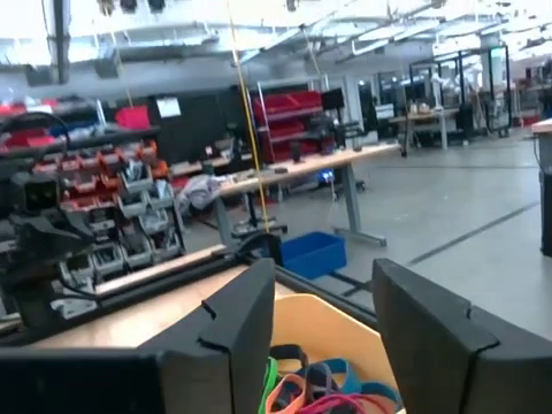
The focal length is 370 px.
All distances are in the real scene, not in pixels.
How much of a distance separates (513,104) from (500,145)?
2.141 feet

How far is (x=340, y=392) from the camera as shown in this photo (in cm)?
28.6

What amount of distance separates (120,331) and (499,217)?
321.8 cm

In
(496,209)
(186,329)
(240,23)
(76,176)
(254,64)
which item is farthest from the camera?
(254,64)

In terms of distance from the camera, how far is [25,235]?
45.6 centimetres

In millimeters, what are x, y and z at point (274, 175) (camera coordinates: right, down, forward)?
(-10, -222, 2635)

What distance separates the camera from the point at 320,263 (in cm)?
263.4

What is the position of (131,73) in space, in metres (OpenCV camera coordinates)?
(-1.803, -1.675, 4.712)

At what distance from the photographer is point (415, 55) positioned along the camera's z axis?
5.711 metres

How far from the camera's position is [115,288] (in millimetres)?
716

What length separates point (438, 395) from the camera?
0.068m

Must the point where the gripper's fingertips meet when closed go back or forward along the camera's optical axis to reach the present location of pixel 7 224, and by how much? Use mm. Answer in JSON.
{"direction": "forward", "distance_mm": 377}

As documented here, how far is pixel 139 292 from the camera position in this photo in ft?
2.224

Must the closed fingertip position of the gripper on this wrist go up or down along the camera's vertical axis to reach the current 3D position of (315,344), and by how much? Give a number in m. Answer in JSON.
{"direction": "down", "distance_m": 0.129}

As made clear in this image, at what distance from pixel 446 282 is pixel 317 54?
416.2 cm

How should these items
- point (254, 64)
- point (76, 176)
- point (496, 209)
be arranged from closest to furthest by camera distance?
point (76, 176), point (496, 209), point (254, 64)

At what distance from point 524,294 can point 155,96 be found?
442.1cm

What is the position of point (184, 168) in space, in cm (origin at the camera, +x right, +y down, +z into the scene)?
(-90.7, -38.2, 374.6)

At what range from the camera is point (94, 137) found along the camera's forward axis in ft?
7.149

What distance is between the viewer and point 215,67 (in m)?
4.978

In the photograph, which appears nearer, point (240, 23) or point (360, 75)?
point (240, 23)

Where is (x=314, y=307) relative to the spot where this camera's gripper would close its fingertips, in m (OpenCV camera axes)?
(0.027, 0.087, 0.284)

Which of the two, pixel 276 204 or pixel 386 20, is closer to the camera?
pixel 276 204

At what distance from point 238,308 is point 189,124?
14.369 feet

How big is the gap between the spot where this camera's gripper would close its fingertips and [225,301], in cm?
4.0

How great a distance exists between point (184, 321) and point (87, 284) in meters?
0.785

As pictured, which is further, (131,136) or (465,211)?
(465,211)
